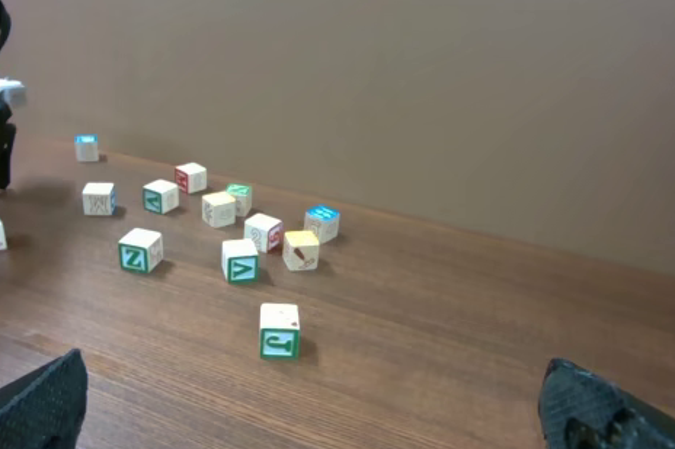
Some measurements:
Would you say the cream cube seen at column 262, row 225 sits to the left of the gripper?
yes
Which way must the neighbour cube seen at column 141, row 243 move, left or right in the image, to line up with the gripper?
right
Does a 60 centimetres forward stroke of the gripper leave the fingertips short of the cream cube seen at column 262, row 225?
no
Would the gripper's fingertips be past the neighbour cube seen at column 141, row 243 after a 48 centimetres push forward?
yes
